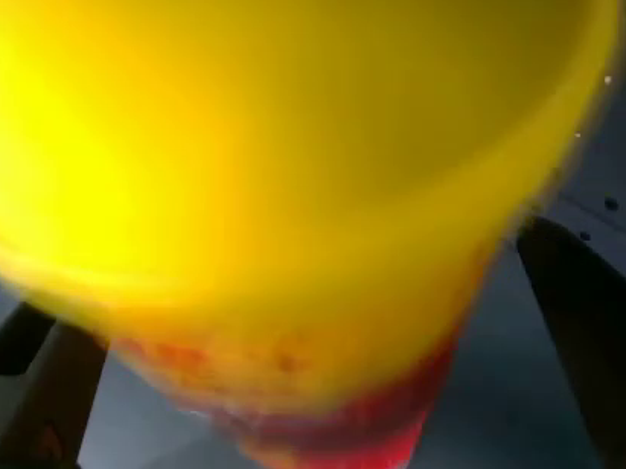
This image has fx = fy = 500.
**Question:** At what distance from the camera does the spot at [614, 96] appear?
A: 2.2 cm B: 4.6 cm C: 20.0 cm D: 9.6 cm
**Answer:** C

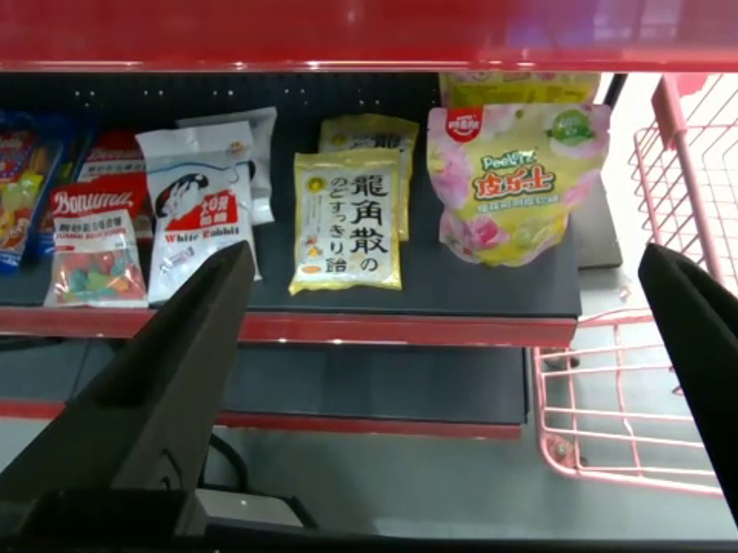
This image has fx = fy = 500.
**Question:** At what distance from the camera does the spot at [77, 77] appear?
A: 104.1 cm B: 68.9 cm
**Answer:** B

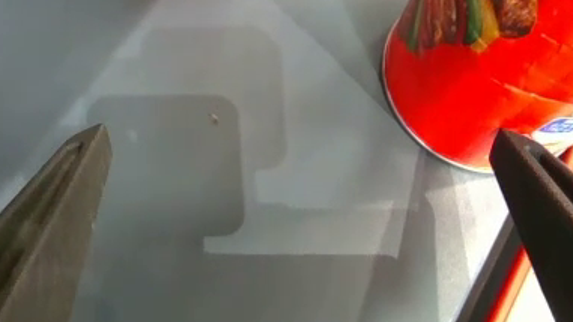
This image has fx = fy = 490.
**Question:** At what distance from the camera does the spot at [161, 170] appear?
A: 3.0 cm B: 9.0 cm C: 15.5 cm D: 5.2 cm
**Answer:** C

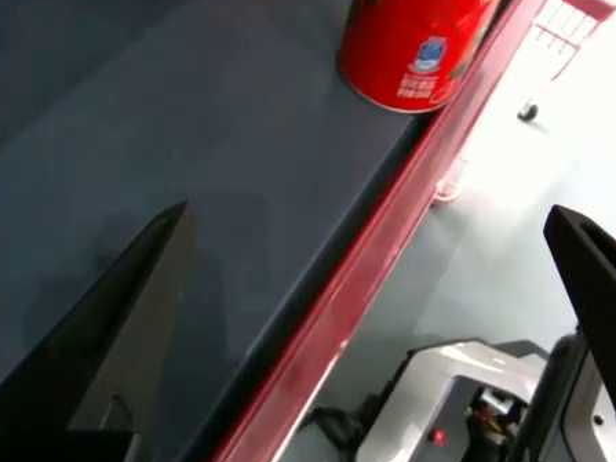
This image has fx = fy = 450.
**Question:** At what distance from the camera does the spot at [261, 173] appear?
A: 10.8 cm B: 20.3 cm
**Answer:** B

